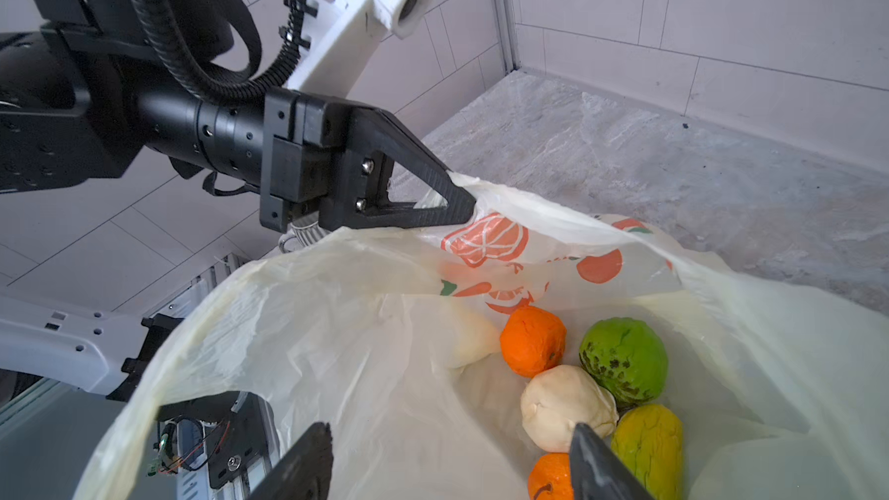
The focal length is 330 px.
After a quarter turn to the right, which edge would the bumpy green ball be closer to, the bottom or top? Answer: bottom
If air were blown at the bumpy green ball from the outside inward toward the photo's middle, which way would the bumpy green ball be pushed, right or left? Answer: left
